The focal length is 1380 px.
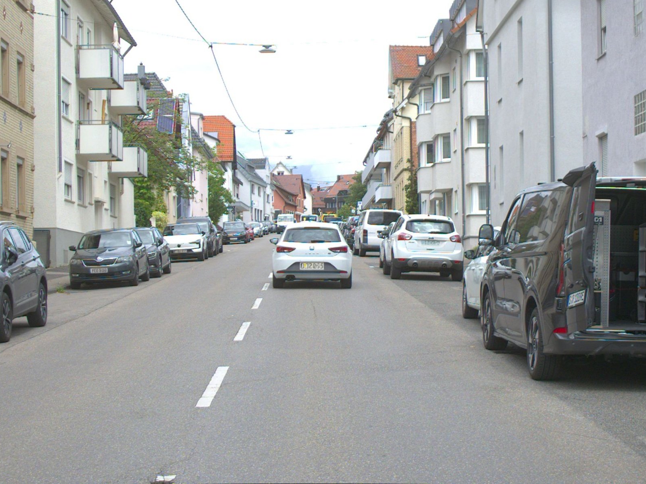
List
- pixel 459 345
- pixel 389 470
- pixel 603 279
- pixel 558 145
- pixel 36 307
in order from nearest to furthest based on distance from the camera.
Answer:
1. pixel 389 470
2. pixel 603 279
3. pixel 459 345
4. pixel 36 307
5. pixel 558 145

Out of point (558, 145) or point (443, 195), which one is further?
point (443, 195)

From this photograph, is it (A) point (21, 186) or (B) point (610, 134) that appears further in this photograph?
(A) point (21, 186)

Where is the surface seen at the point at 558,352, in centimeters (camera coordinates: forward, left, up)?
(1291, -219, -102)

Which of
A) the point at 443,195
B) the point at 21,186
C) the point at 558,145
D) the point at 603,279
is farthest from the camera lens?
the point at 443,195

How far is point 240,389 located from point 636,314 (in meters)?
4.66

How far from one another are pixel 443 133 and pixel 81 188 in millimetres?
25842

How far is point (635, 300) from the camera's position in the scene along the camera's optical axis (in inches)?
582

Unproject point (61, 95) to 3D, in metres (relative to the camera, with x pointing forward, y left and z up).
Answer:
(47.03, 8.89, 4.97)

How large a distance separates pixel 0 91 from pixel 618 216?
1048 inches

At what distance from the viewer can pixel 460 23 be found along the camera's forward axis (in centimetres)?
7033

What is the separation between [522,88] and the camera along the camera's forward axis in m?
41.6

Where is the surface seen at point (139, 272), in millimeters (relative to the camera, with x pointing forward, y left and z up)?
(34025, 4527, -738)

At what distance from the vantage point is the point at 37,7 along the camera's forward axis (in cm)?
4134

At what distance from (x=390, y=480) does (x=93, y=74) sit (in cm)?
4446

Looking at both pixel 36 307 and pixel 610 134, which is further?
pixel 610 134

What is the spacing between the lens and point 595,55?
36.7 metres

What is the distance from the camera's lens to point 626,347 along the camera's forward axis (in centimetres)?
1247

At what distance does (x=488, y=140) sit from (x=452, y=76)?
25.3 feet

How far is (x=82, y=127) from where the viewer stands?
49755mm

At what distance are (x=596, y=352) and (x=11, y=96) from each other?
2803cm

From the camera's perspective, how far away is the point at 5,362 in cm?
1630

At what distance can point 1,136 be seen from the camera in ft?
119
